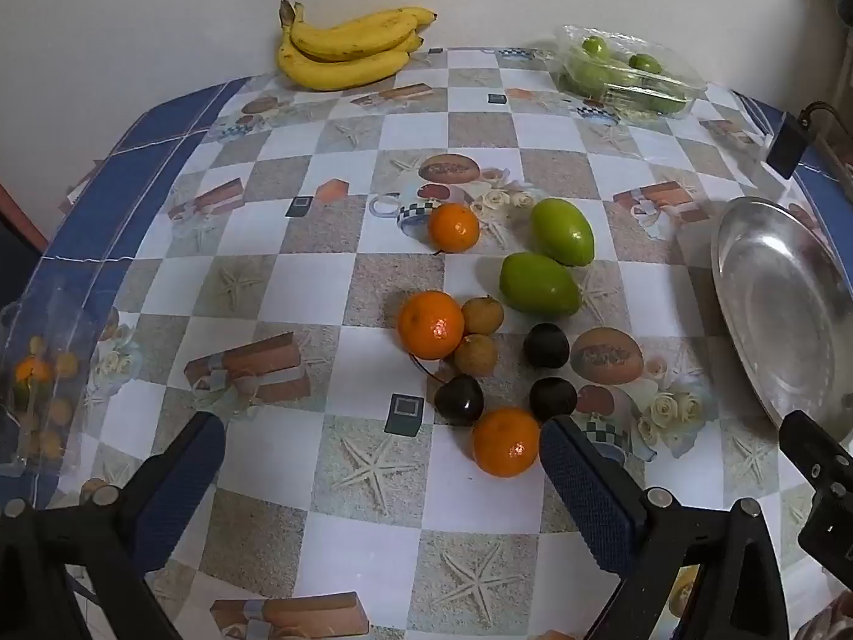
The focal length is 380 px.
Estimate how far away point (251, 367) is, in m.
0.253
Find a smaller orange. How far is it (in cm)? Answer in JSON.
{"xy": [452, 227], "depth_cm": 25.0}
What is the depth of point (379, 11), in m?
0.420
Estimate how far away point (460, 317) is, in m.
0.217
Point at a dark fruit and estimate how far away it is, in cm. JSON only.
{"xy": [545, 347], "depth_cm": 20.5}
